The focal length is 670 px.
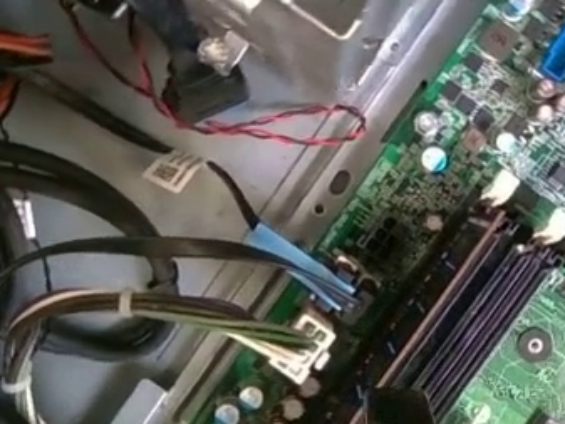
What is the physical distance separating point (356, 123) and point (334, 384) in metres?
0.087

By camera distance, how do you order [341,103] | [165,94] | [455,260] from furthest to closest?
1. [341,103]
2. [455,260]
3. [165,94]

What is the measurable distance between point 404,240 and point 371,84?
0.178 ft

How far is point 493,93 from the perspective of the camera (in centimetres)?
21.0

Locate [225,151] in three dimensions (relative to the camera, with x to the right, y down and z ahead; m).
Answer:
(-0.019, -0.021, 0.228)

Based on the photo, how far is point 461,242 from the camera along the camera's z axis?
202 mm

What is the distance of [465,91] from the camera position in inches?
8.31

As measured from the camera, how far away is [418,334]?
20.1 centimetres

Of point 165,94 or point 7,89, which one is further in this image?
point 7,89

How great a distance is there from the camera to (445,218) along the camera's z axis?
213mm

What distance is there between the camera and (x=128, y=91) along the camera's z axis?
0.229 meters

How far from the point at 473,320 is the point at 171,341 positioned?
0.341ft

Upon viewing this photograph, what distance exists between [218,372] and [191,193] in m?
0.062

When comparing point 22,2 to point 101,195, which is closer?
point 101,195

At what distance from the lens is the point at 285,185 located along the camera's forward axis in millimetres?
229

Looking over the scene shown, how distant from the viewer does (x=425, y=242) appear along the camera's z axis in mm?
216

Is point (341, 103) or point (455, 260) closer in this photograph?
point (455, 260)

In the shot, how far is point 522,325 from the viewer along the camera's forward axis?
21.7cm

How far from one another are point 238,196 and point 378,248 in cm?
4.8

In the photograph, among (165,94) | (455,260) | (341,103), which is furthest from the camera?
(341,103)

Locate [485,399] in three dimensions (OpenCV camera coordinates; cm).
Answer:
(6.9, 6.4, 22.0)

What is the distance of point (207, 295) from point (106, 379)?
0.047m

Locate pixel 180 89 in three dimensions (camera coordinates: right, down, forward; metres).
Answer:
(-0.026, -0.031, 0.173)
